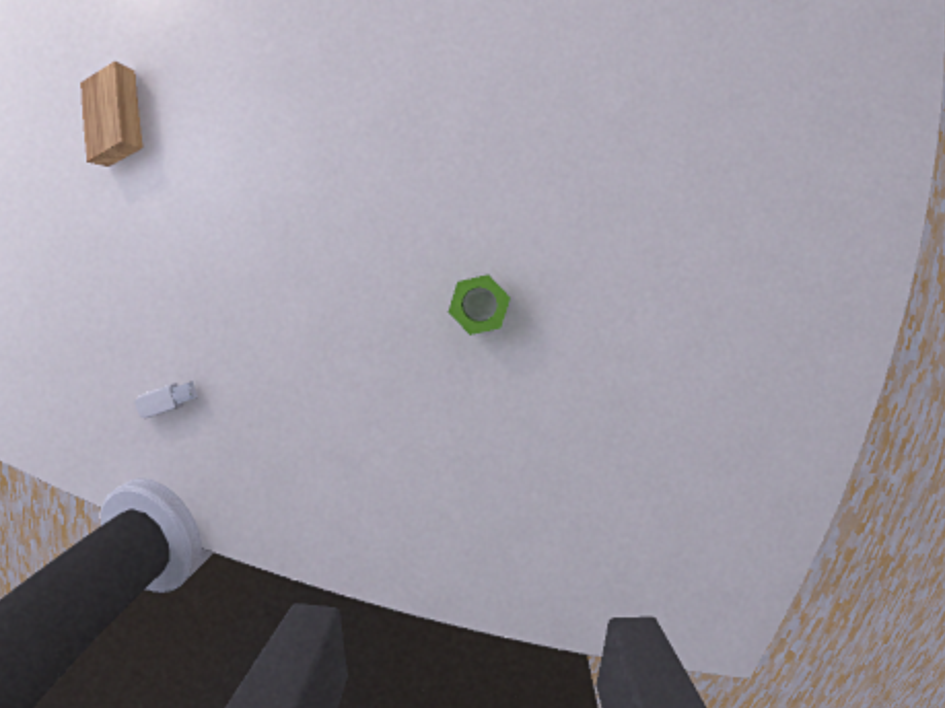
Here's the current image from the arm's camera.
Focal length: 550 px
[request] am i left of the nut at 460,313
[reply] no
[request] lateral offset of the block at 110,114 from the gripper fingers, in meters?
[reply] 0.255 meters left
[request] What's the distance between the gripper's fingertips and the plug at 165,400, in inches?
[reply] approx. 13.5 inches
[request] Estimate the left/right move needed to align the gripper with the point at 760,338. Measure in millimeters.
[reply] 181 millimeters right
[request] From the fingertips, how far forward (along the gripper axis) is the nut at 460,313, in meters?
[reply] approx. 0.253 meters
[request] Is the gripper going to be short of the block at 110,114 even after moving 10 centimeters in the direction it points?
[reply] yes
